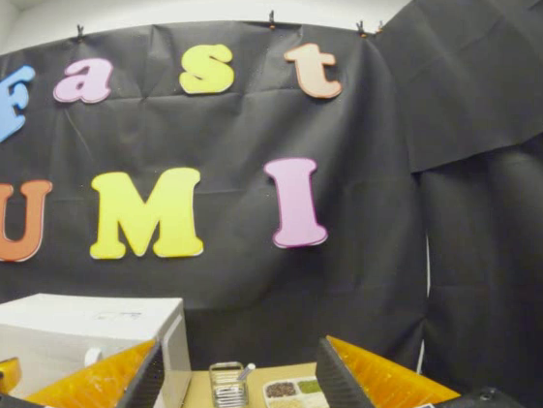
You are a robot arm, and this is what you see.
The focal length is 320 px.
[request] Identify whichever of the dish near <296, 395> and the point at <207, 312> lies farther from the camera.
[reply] The point at <207, 312>
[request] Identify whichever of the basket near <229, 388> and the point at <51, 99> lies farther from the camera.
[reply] The point at <51, 99>
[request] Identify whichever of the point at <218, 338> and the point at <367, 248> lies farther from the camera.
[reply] The point at <367, 248>
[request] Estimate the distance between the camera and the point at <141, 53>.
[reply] 39.2 inches
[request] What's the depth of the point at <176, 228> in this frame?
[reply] 34.9 inches
